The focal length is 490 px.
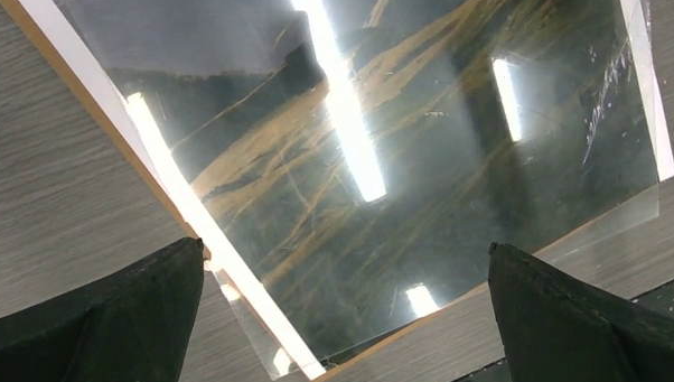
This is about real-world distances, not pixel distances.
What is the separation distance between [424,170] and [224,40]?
0.140 meters

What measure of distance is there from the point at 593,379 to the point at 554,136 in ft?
0.840

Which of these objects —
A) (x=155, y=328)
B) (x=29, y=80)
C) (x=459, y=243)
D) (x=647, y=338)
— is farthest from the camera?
(x=459, y=243)

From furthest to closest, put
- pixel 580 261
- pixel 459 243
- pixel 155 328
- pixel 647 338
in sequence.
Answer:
pixel 580 261
pixel 459 243
pixel 155 328
pixel 647 338

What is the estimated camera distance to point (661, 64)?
1.008 ft

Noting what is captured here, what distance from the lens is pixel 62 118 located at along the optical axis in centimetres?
25.1

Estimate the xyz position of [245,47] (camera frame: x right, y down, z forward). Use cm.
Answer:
(-4.8, -7.5, 25.4)

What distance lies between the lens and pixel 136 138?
0.857ft

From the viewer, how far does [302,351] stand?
337 millimetres

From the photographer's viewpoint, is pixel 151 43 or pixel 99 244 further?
pixel 99 244

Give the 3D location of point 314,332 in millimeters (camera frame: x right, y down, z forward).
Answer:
(-15, 97, 333)

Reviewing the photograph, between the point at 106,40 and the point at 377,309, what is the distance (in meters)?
0.232

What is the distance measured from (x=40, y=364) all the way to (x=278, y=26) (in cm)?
21.3

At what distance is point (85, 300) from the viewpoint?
9.3 cm

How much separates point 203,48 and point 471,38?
149 mm

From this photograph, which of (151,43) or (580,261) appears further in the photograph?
(580,261)

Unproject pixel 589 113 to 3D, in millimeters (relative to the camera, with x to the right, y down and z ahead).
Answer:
(164, -50, 307)

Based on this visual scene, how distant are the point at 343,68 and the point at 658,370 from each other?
227mm

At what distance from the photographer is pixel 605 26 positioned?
11.26 inches

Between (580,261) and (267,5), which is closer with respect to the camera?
(267,5)

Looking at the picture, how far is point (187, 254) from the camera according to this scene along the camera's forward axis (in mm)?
135

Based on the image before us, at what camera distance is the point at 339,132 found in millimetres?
281

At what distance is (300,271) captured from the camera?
313mm
